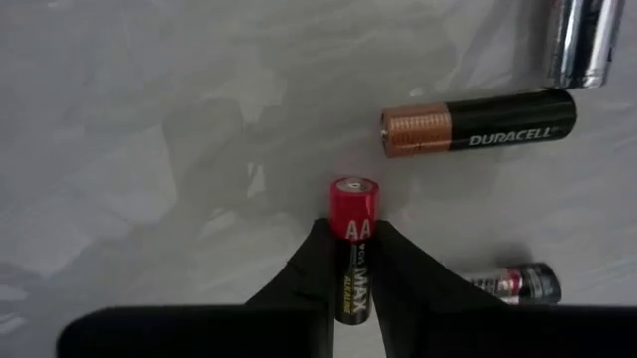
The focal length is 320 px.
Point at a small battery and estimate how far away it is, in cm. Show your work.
Position in the image: (352, 190)
Edge pixels: (354, 177), (354, 324)
Size in the image = 324 - 177 = 147 px
Actual size ≈ 4.4 cm
Depth = focal length * actual size / size in the image = 320 * 4.4 / 147 = 9.6 cm
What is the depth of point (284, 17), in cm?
8.1
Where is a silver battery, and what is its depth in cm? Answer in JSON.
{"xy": [584, 20], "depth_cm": 7.4}
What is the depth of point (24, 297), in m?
0.119
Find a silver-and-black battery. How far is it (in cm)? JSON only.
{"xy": [523, 283], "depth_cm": 10.6}
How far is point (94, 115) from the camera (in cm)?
9.2
